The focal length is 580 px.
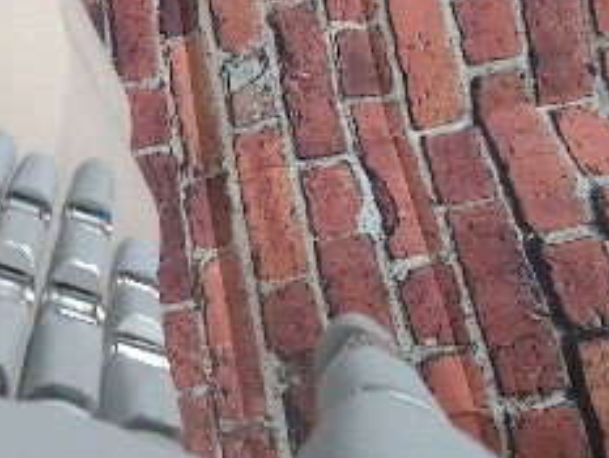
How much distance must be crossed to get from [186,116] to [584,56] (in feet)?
1.446

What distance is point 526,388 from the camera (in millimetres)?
658

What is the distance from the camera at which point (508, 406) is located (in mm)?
656

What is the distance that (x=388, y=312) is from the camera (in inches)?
26.79

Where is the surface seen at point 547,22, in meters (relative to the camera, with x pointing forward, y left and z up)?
(0.797, -0.250, 0.211)

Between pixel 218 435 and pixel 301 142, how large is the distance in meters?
0.335

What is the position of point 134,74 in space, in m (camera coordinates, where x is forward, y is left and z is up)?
(0.773, 0.228, 0.196)

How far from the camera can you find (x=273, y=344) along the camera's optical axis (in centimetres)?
67.4

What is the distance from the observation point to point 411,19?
31.21 inches

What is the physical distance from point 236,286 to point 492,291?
258 mm

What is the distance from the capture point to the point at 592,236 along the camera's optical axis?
2.325 feet

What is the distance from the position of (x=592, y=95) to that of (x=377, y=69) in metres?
0.222

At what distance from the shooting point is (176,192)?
0.726 m

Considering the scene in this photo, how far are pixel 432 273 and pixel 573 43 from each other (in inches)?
11.61

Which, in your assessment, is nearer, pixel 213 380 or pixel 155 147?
pixel 213 380

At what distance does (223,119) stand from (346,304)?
0.844 ft

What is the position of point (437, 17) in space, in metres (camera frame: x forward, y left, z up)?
(0.794, -0.140, 0.229)

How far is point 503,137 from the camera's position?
761 millimetres

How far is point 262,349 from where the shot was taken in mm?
672
